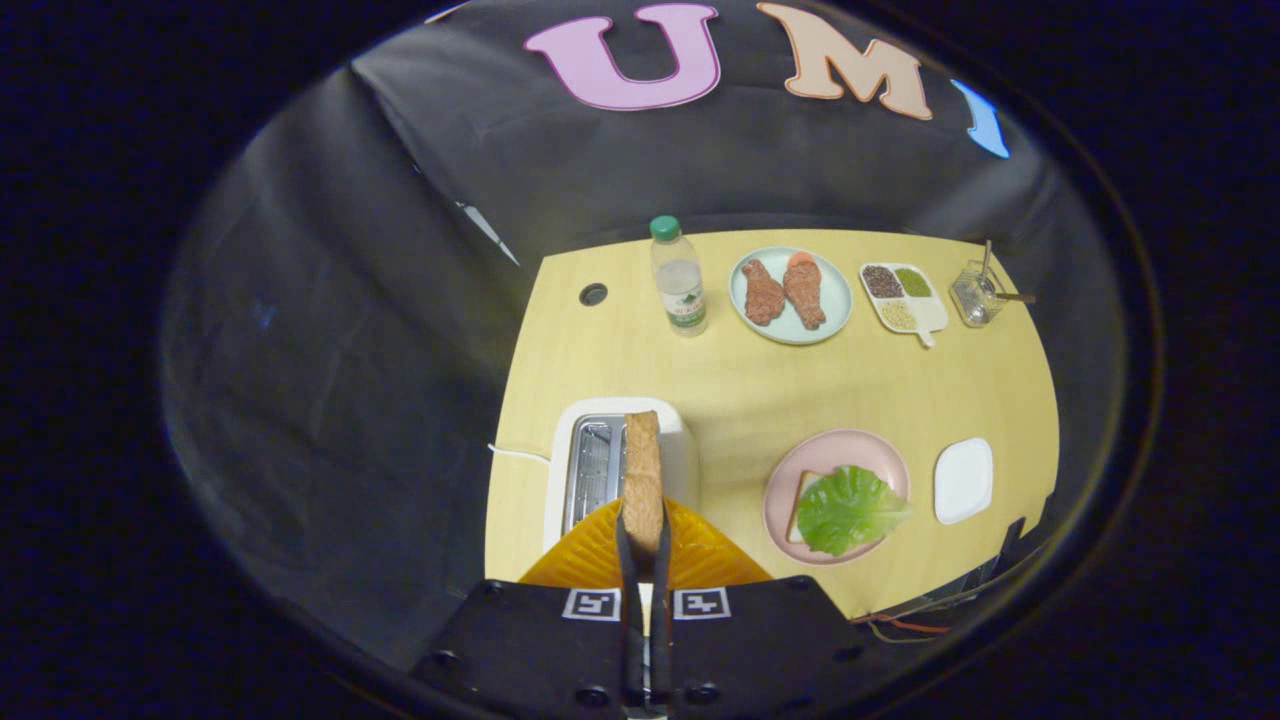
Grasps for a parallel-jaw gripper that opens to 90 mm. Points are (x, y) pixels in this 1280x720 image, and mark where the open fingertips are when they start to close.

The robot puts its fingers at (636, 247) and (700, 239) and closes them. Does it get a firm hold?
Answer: Yes

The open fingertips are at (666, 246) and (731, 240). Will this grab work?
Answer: No

